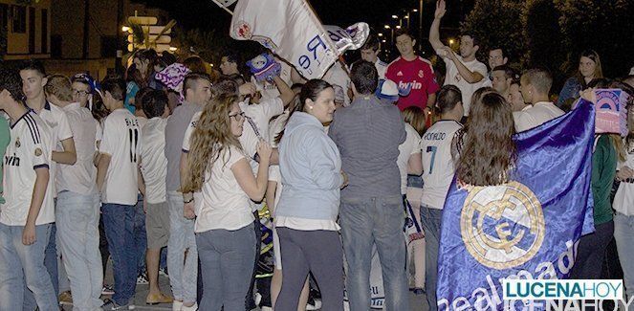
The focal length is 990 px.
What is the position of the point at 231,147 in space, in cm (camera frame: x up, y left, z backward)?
(6, 65, -760)

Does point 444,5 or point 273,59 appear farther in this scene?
point 444,5

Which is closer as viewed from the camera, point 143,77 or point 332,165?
point 332,165

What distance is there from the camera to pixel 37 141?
8188mm

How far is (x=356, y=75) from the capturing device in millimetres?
8516

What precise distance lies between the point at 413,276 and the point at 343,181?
147 inches

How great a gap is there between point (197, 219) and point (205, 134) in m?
0.70

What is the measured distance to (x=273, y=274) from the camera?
9062 millimetres

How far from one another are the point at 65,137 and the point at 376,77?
277 cm

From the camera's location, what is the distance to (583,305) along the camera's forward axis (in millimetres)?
7957

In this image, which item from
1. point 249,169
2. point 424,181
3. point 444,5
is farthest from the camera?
point 444,5

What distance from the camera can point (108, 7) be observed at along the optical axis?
66688 millimetres

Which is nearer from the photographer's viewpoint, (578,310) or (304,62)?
(578,310)

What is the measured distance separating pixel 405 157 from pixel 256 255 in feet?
6.00

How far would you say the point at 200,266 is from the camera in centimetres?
861

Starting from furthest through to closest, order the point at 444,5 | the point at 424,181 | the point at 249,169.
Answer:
the point at 444,5
the point at 424,181
the point at 249,169

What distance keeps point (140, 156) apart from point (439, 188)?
3.09 metres

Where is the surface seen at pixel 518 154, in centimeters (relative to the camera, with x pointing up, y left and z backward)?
(1, -151, -741)

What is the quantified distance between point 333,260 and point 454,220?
3.26ft

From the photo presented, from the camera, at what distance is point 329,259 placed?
7719 mm

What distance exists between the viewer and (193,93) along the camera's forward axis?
9.40 m

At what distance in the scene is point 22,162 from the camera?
26.9ft

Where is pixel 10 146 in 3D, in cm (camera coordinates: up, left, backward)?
(7, 255, -822)
